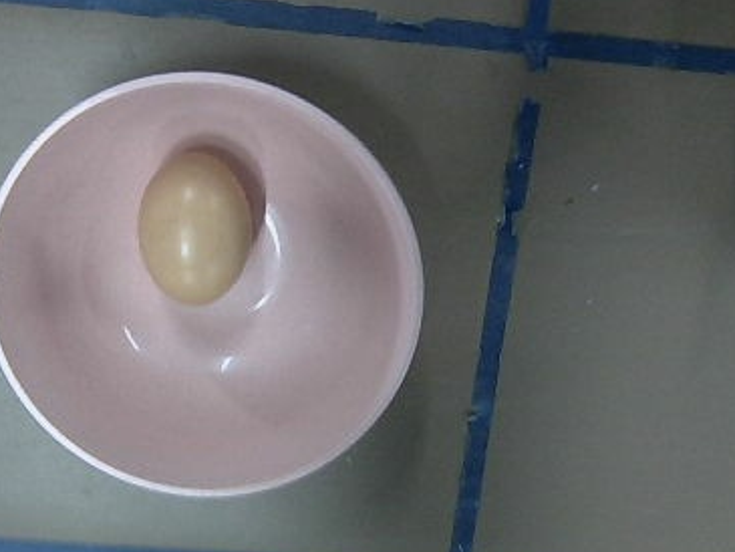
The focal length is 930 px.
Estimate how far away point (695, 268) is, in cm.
39.2
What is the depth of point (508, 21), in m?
0.36
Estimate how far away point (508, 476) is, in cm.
41.7
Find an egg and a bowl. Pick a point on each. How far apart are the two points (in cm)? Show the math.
Egg: pixel (196, 216), depth ≈ 34.0 cm
Bowl: pixel (226, 397), depth ≈ 37.2 cm
Gap in the image plane ≈ 6.8 cm
Depth gap = 37.2 - 34.0 = 3.2 cm
Straight-line distance = √(gap in the image plane² + depth gap²) = √(6.8² + 3.2²) = 7.5 cm
